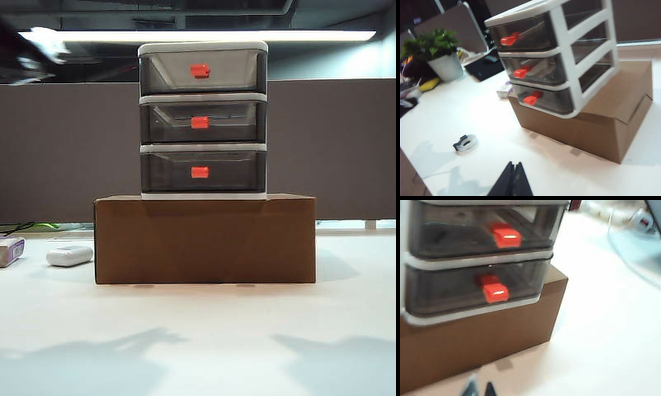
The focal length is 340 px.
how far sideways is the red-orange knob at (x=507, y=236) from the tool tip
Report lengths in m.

right 0.002 m

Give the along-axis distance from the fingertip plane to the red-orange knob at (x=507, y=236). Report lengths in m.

0.158 m

